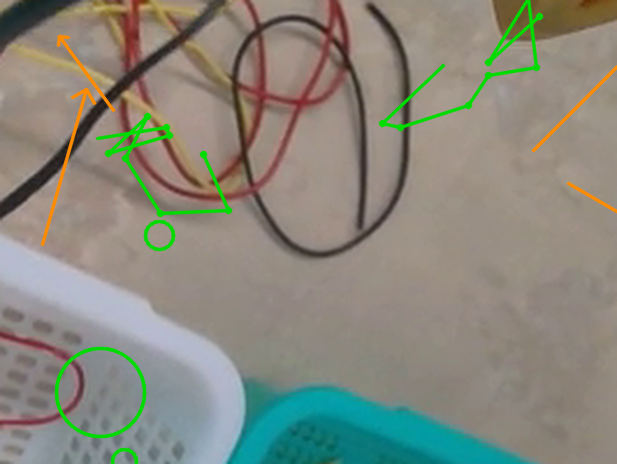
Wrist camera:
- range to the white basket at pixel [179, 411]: 390 mm
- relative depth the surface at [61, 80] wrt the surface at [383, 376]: -115 mm
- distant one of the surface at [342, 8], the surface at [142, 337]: the surface at [342, 8]
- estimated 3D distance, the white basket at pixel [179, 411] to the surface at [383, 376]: 170 mm
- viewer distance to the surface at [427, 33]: 480 mm
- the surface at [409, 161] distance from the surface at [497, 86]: 61 mm
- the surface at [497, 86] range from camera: 505 mm
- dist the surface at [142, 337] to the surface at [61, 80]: 136 mm
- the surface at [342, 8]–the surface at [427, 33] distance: 50 mm
